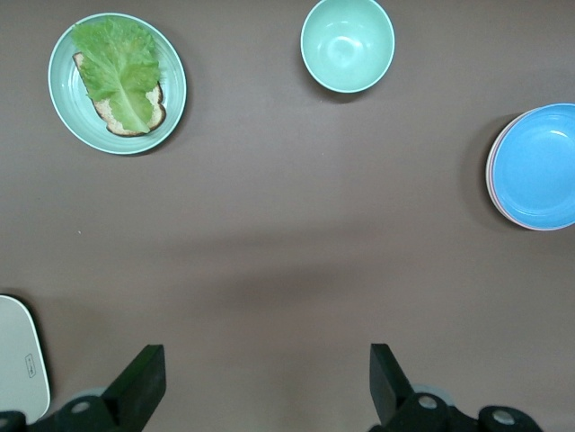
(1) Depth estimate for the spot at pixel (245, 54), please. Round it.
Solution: The camera sees the spot at pixel (245, 54) at a depth of 21 in.
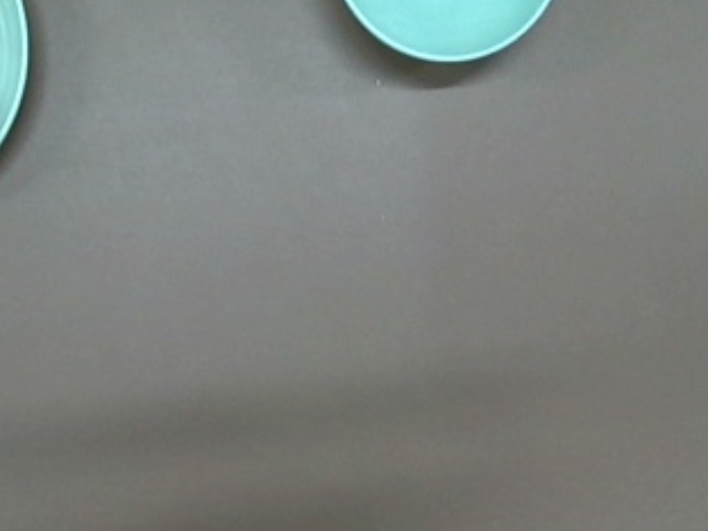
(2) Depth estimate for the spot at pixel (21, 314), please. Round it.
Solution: The camera sees the spot at pixel (21, 314) at a depth of 21 in.
